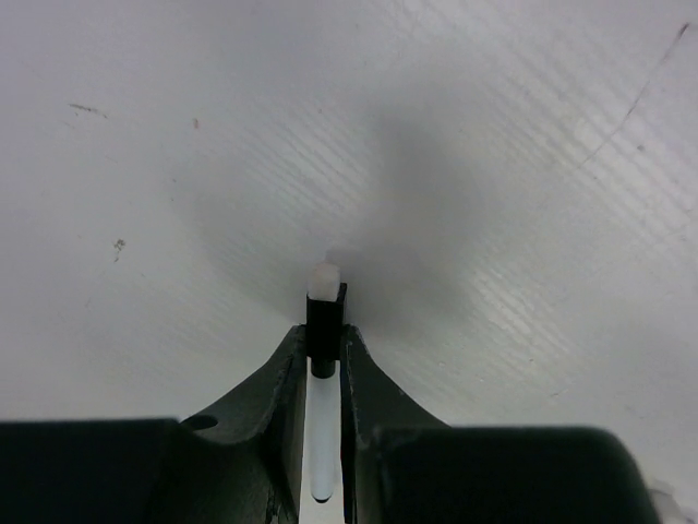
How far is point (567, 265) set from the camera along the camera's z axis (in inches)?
5.08

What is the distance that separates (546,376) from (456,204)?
0.226 ft

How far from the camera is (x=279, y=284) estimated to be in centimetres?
15.1

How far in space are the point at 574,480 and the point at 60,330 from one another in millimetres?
209

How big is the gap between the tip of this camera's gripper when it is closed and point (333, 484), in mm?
74

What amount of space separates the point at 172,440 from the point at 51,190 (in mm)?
160

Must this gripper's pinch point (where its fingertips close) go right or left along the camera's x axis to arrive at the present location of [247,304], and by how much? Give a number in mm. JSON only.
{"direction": "left", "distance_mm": 32}

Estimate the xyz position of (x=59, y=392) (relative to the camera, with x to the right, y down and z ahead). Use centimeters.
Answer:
(-14.0, 6.0, 19.9)

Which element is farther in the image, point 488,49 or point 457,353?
point 457,353

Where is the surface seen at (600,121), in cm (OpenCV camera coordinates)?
(6.5, -3.8, 11.2)

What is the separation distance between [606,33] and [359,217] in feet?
0.27

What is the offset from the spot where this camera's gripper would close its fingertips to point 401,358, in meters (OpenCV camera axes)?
(0.025, 0.009, 0.006)

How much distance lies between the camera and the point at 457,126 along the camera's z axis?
119mm

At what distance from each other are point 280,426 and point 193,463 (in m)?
0.04

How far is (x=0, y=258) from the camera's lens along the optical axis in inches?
6.79

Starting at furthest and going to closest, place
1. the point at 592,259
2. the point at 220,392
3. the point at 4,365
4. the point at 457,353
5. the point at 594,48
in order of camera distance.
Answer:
the point at 4,365 → the point at 220,392 → the point at 457,353 → the point at 592,259 → the point at 594,48

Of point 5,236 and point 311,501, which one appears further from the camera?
point 311,501

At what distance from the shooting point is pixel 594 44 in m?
0.11

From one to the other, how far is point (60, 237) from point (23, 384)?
0.298ft

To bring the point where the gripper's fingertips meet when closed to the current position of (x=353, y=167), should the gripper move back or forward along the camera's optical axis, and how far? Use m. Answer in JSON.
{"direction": "back", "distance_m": 0.019}

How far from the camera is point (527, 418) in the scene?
154 millimetres

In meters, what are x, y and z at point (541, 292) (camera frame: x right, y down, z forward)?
(0.059, 0.008, 0.134)

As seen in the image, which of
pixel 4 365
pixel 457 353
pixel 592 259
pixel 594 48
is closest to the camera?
pixel 594 48

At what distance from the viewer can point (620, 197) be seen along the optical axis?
4.67 inches

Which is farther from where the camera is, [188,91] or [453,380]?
[453,380]

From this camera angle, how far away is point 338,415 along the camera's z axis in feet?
0.52

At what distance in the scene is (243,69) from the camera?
12.4 centimetres
